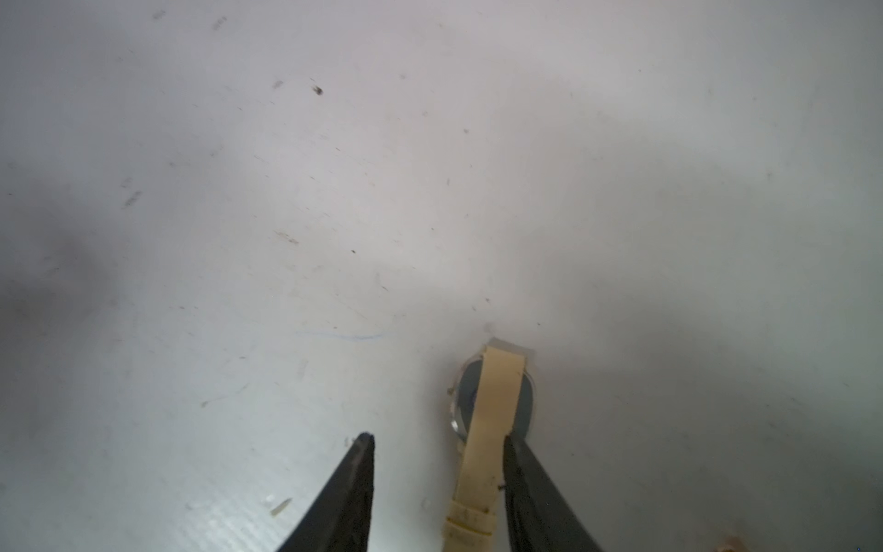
What's the depth to the watch @ x=492, y=405? Reply in plain English.
The watch @ x=492, y=405 sits about 12.0 centimetres away.

Is the watch @ x=492, y=405 on the gripper's line, within 4 centimetres? Answer yes or no.
yes

